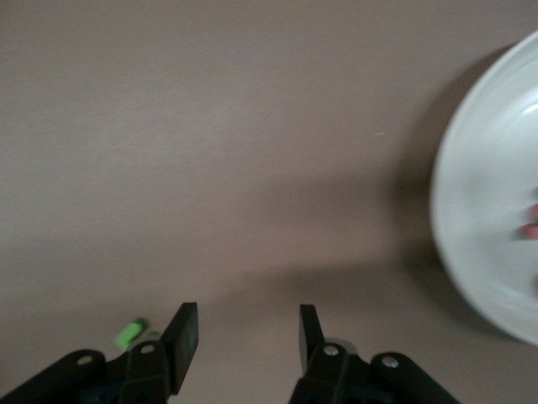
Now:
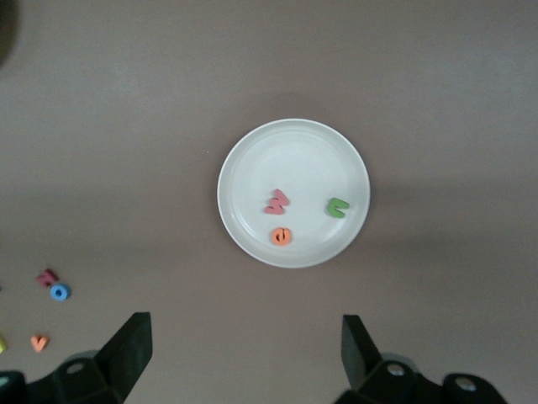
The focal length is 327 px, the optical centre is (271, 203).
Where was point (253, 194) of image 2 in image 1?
[489, 207]
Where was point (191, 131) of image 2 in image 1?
[336, 99]
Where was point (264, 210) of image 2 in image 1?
[518, 237]
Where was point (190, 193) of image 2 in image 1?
[347, 227]
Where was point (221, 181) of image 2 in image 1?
[434, 188]
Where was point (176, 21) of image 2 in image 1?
out of view
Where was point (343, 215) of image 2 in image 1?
out of view
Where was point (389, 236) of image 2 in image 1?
out of view
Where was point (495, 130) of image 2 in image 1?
out of view
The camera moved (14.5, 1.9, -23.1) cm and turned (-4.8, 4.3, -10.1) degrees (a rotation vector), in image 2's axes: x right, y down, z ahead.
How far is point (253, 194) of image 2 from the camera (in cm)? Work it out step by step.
Match in image 1: (489, 207)
Lens distortion: small
Without the rotation = (489, 207) rotated by (4.8, -4.3, 10.1) degrees = (453, 214)
Parallax in x = 453 - 253 = 200 px
Pixels from centre = 453 - 271 = 182 px
Depth = (focal length * move right - pixels from centre * move ahead) / parallax = (327 * 14.5 - 182 * (-23.1)) / 200 = (4741.5 - (-4204.2)) / 200 = 8945.7 / 200 = 44.7 cm
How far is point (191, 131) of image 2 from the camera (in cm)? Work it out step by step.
Match in image 1: (336, 99)
Lens distortion: small
Without the rotation = (336, 99) rotated by (4.8, -4.3, 10.1) degrees = (332, 81)
Parallax in x = 332 - 191 = 141 px
Pixels from centre = 332 - 271 = 61 px
Depth = (focal length * move right - pixels from centre * move ahead) / parallax = (327 * 14.5 - 61 * (-23.1)) / 141 = (4741.5 - (-1409.1)) / 141 = 6150.6 / 141 = 43.6 cm
